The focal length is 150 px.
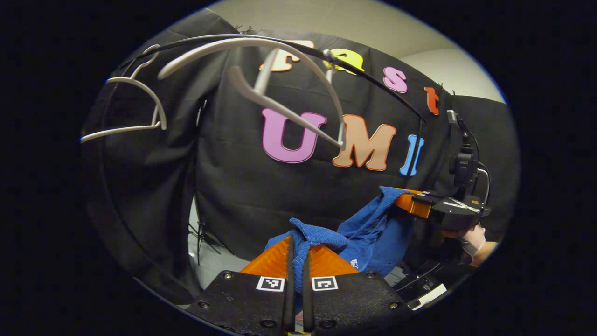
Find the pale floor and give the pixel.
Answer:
(210,261)

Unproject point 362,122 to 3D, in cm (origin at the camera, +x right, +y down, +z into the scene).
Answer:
(33.8, -28.7, 69.4)

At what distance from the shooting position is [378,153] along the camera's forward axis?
742mm

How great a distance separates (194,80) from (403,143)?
4.213ft

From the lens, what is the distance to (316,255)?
4.10 inches

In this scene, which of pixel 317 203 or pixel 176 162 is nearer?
pixel 176 162

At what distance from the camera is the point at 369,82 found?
0.643 meters

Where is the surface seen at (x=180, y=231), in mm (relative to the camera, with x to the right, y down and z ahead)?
(-691, 405, 606)

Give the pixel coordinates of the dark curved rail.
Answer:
(373, 77)

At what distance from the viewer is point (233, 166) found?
77.9 cm

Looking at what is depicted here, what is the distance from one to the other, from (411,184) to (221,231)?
1353mm

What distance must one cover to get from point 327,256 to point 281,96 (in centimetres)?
76.4

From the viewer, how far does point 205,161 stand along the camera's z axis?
76.9 cm

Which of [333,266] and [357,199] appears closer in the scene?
[333,266]

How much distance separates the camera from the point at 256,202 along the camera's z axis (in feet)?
2.737

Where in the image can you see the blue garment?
[368, 228]

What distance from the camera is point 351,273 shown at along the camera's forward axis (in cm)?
7.3

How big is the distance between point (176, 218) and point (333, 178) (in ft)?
3.045

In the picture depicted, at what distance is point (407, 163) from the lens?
0.741 m

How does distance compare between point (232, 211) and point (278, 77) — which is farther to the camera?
point (232, 211)
